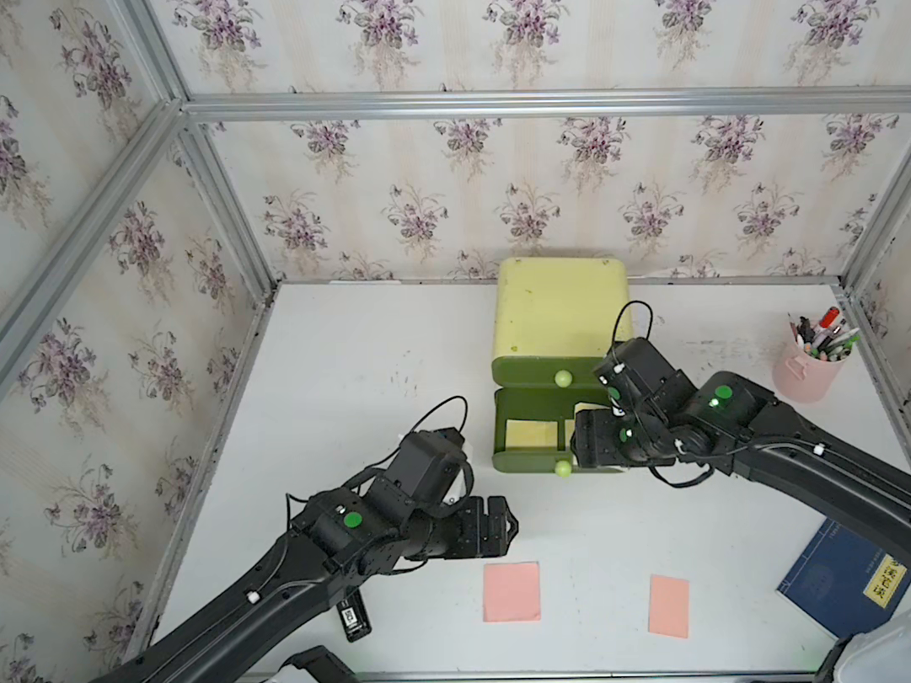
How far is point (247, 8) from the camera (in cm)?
87.3
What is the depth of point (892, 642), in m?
0.555
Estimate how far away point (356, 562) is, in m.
0.525
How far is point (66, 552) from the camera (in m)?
0.752
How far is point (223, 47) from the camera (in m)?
0.907
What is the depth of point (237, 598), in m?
0.471
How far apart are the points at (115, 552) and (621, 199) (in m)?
0.961
